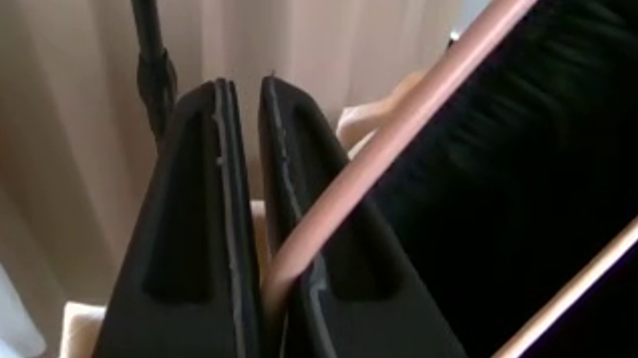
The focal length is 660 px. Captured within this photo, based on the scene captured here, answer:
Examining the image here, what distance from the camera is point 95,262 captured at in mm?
1060

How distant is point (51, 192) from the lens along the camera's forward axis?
0.897m

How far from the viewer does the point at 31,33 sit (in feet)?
2.126

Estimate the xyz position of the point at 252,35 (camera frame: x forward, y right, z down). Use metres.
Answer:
(1.014, -0.103, -0.225)

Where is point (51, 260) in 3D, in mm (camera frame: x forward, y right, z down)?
(1051, -444, 138)

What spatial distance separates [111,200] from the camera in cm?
97.4

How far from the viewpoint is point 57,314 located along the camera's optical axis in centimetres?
112.9

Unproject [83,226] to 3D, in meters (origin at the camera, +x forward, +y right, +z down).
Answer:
(0.972, -0.359, 0.074)

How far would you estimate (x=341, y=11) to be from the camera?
1168 millimetres

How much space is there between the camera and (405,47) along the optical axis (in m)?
1.483

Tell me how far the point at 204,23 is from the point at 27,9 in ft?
1.046

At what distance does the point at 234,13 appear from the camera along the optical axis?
3.092ft

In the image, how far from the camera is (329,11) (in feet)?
3.733
